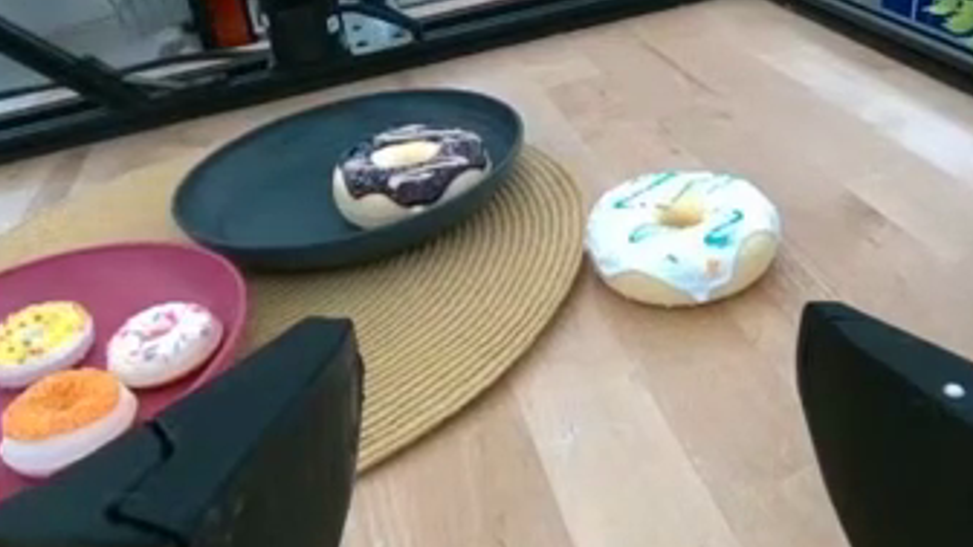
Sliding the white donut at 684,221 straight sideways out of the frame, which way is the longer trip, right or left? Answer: left
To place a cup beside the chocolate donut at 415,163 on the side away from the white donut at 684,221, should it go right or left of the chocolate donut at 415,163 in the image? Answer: left
